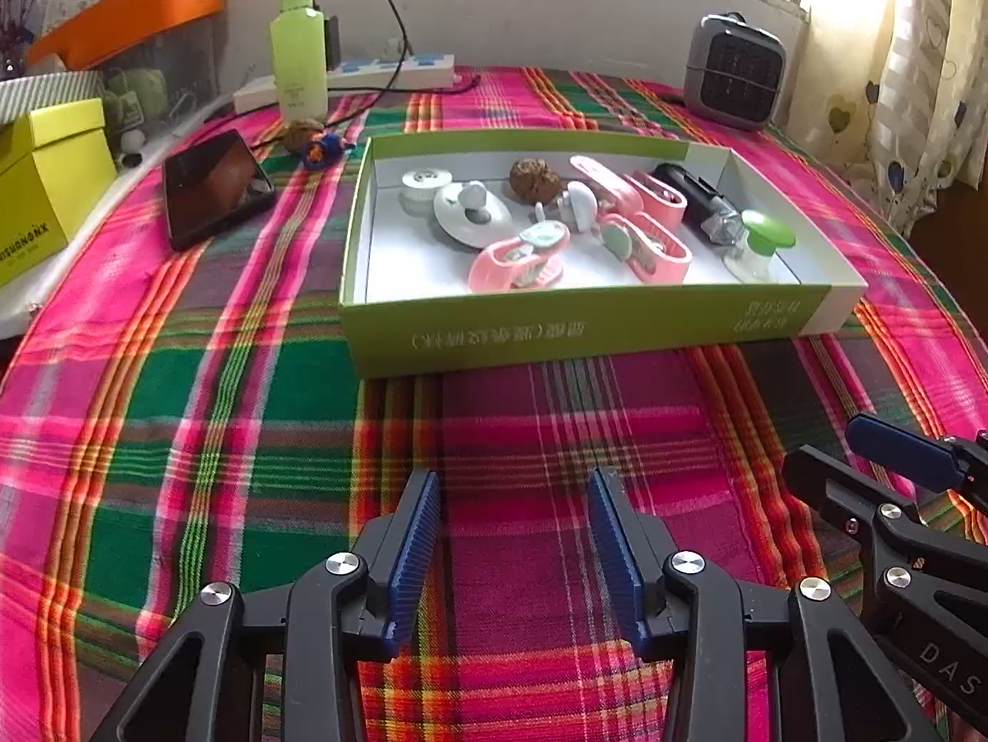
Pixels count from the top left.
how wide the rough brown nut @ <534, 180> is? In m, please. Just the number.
0.027
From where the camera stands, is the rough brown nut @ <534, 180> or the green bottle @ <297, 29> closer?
rough brown nut
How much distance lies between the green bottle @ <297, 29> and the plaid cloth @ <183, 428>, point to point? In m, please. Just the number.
0.326
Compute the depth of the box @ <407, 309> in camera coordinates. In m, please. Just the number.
0.129
